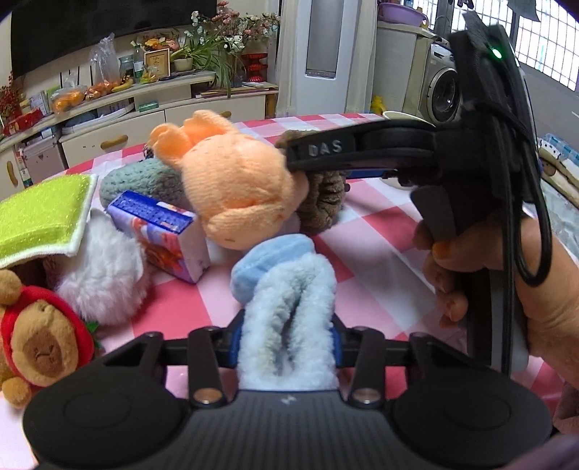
please estimate depth for the point at <465, 198>
(Unit: m)
0.097 m
Is the point at <164, 252> more than 0.1 m from where the picture was taken?
yep
How far does the point at <373, 70> lie from the point of view of this shot (m)?
1.177 m
What's the range from the camera to the point at <436, 393> (m)?
0.055 m
Depth to the point at <232, 85>, please. (Unit: m)
1.172 m
Find the depth of the point at <476, 246>. (Unit: m)
0.096 m
